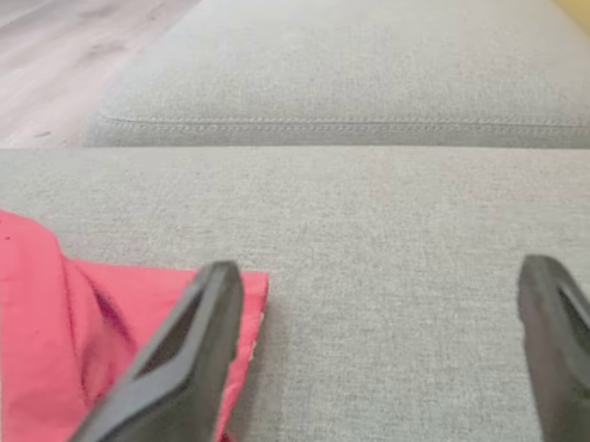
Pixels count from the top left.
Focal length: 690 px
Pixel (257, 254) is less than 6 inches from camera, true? No.
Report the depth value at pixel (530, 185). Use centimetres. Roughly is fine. About 39 centimetres from the camera.
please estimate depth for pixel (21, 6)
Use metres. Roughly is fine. It's 2.73 metres away.
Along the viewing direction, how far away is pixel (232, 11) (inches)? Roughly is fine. Roughly 34 inches.
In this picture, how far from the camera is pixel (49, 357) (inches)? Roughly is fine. Maybe 8 inches.
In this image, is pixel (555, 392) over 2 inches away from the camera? Yes.
